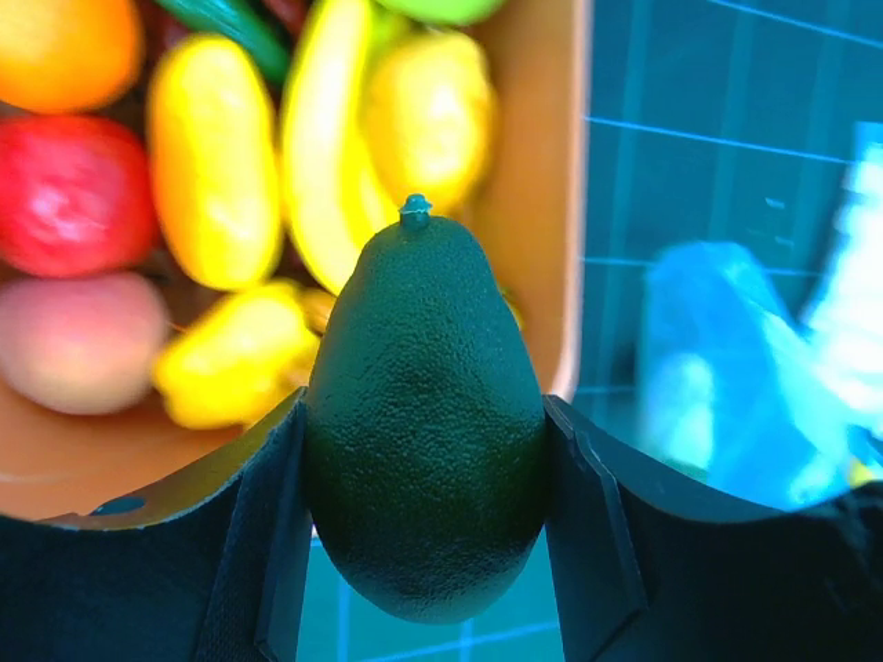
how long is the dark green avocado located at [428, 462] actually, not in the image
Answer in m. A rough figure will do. Around 0.10 m
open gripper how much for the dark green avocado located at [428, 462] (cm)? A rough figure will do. Around 5 cm
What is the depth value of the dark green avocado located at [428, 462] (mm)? Around 105 mm
